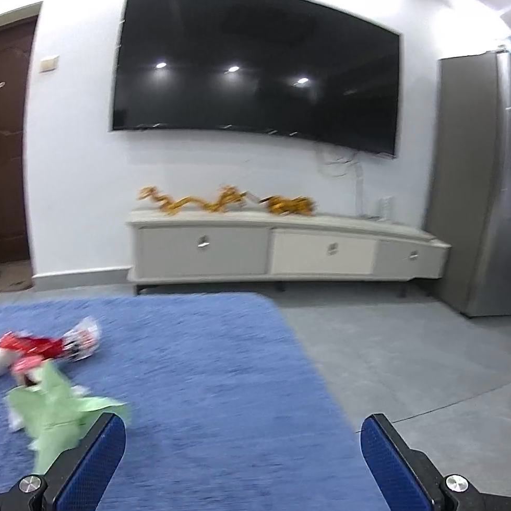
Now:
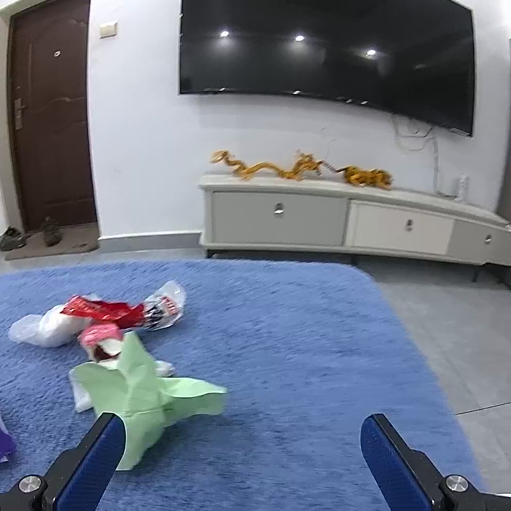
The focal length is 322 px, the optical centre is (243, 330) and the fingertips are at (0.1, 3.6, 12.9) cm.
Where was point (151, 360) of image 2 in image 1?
[67, 384]
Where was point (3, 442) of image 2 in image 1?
out of view
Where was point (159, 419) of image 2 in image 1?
[74, 431]
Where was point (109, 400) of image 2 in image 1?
[38, 418]
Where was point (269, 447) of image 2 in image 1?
[167, 452]
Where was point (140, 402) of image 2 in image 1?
[58, 416]
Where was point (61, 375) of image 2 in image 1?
out of view
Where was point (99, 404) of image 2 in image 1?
[30, 423]
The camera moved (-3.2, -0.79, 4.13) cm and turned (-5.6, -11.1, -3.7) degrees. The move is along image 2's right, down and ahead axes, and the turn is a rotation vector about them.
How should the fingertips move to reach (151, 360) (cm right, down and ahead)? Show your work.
In image 1: (67, 384)
Lens distortion: too large to triangulate
Depth by eye ≈ 18.1 cm
Right of the camera = (x - centre x) · depth / focal length = (151 - 243) · 18.1 / 322 = -5.2 cm
Down from the camera = (y - centre y) · depth / focal length = (360 - 330) · 18.1 / 322 = 1.7 cm
From the fingertips = (right, down, depth) - fingertips = (-5.2, 1.7, 18.1) - (0.1, 3.6, 12.9) = (-5.3, -1.9, 5.2) cm
Between the fingers? no
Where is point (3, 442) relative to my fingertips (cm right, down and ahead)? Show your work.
In image 1: out of view, so can't triangulate
Depth by eye ≈ 15.8 cm
Right of the camera ≈ -15.8 cm
Down from the camera ≈ 7.3 cm
From the fingertips = (right, down, depth) - fingertips = (-15.8, 7.3, 15.8) - (0.1, 3.6, 12.9) = (-15.9, 3.7, 2.9) cm
Between the fingers? no
